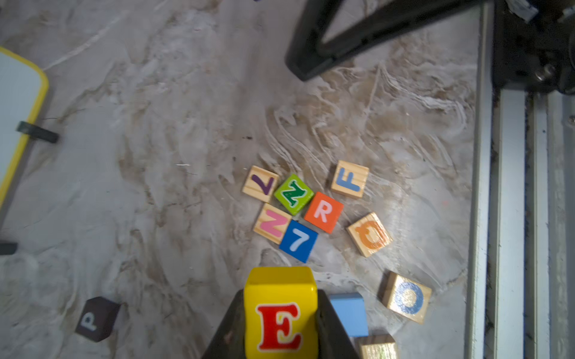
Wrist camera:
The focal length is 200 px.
[request] Estimate the green block at column 294, row 193's real width, not how big it looks in the image. I need it in inches. Roughly is fine. Tell me briefly.
[reply] It's about 1 in across.
[request] What's the depth of the plain light blue block at column 348, row 304 in this frame? I need it in inches. Roughly is fine. Tell me briefly.
[reply] It's 7 in away.
[request] What distance separates the green block at column 294, row 193 from the camera? I need it in inches. Roughly is fine. Tell me briefly.
[reply] 8 in, roughly.
